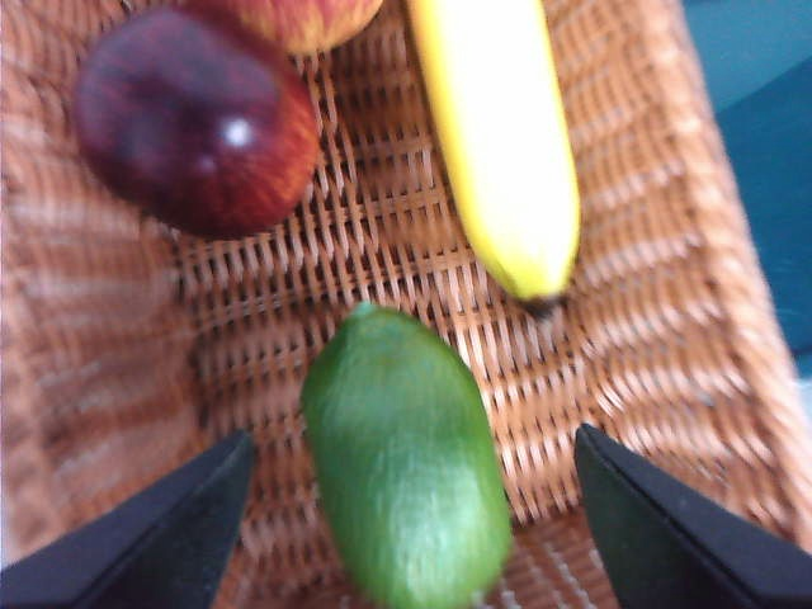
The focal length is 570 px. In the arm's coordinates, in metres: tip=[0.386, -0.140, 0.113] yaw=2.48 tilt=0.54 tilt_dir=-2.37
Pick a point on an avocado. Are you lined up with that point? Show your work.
Avocado: pixel (405, 462)
Where the gripper would land: (412, 438)
Offset right in the image ≈ -0.001 m
Offset up in the image ≈ -0.006 m
Image right, in the arm's axes = (cos(yaw), sin(yaw)) = (cos(2.48), sin(2.48)) = (-0.789, 0.614)
Image up, in the arm's axes = (-sin(yaw), cos(yaw)) = (-0.614, -0.789)
Move = offset right × image right + offset up × image up = -0.001 × (-0.789, 0.614) + (-0.006) × (-0.614, -0.789) = (0.004, 0.004) m
New position = tip + move = (0.386, -0.140) + (0.004, 0.004) = (0.390, -0.136) m
Distance to move = √(0.004² + 0.004²) = 0.006 m
Lined up (within 0.02 m)? 0.006 < 0.02, so yes
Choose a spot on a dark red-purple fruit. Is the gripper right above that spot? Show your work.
Dark red-purple fruit: pixel (194, 121)
Where the gripper would land: (412, 438)
Offset right in the image ≈ -0.055 m
Offset up in the image ≈ 0.080 m
Image right, in the arm's axes = (cos(yaw), sin(yaw)) = (cos(2.48), sin(2.48)) = (-0.789, 0.614)
Image up, in the arm's axes = (-sin(yaw), cos(yaw)) = (-0.614, -0.789)
Move = offset right × image right + offset up × image up = -0.055 × (-0.789, 0.614) + 0.080 × (-0.614, -0.789) = (-0.006, -0.097) m
New position = tip + move = (0.386, -0.140) + (-0.006, -0.097) = (0.380, -0.237) m
Distance to move = √((-0.006)² + (-0.097)²) = 0.097 m
Lined up (within 0.02 m)? 0.097 ≥ 0.02, so no
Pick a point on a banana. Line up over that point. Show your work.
Banana: pixel (499, 141)
Where the gripper would land: (412, 438)
Offset right in the image ≈ 0.029 m
Offset up in the image ≈ 0.088 m
Image right, in the arm's axes = (cos(yaw), sin(yaw)) = (cos(2.48), sin(2.48)) = (-0.789, 0.614)
Image up, in the arm's axes = (-sin(yaw), cos(yaw)) = (-0.614, -0.789)
Move = offset right × image right + offset up × image up = 0.029 × (-0.789, 0.614) + 0.088 × (-0.614, -0.789) = (-0.077, -0.052) m
New position = tip + move = (0.386, -0.140) + (-0.077, -0.052) = (0.309, -0.192) m
Distance to move = √((-0.077)² + (-0.052)²) = 0.093 m
Already lined up (within 0.02 m)? 0.093 ≥ 0.02, so no
